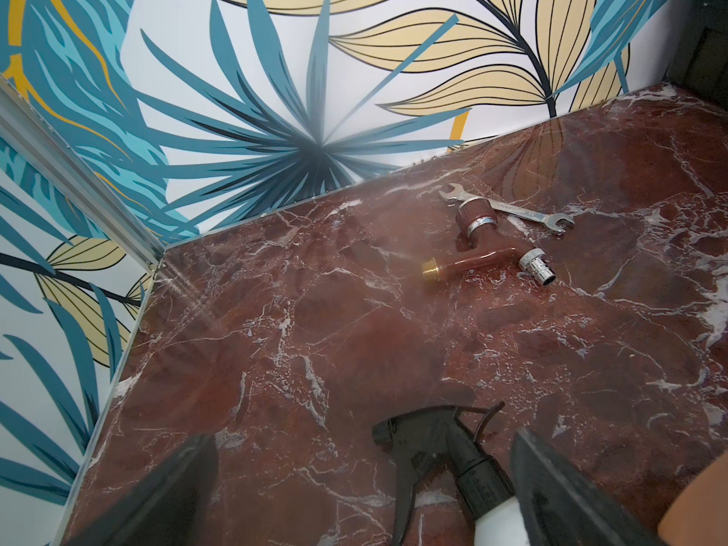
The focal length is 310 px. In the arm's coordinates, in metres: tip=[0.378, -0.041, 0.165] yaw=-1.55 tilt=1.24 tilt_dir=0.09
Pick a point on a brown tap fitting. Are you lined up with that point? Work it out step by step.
Brown tap fitting: pixel (495, 250)
Spot straight below the gripper: (408, 515)
Error right in the image ≈ 0.106 m
Error up in the image ≈ 0.189 m
Image right, in the arm's axes = (cos(yaw), sin(yaw)) = (cos(-1.55), sin(-1.55)) = (0.021, -1.000)
Image up, in the arm's axes = (-sin(yaw), cos(yaw)) = (1.000, 0.021)
Move = error right × image right + error up × image up = 0.106 × (0.021, -1.000) + 0.189 × (1.000, 0.021) = (0.191, -0.102) m
Target = tip + move = (0.378, -0.041) + (0.191, -0.102) = (0.569, -0.143) m
Length of the move = √(0.191² + (-0.102)²) = 0.217 m
Lined up (within 0.02 m)? 0.217 ≥ 0.02, so no
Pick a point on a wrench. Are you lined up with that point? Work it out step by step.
Wrench: pixel (519, 213)
Spot straight below the gripper: (408, 515)
Error right in the image ≈ 0.150 m
Error up in the image ≈ 0.248 m
Image right, in the arm's axes = (cos(yaw), sin(yaw)) = (cos(-1.55), sin(-1.55)) = (0.021, -1.000)
Image up, in the arm's axes = (-sin(yaw), cos(yaw)) = (1.000, 0.021)
Move = error right × image right + error up × image up = 0.150 × (0.021, -1.000) + 0.248 × (1.000, 0.021) = (0.251, -0.145) m
Target = tip + move = (0.378, -0.041) + (0.251, -0.145) = (0.629, -0.186) m
Length of the move = √(0.251² + (-0.145)²) = 0.290 m
Lined up (within 0.02 m)? 0.290 ≥ 0.02, so no
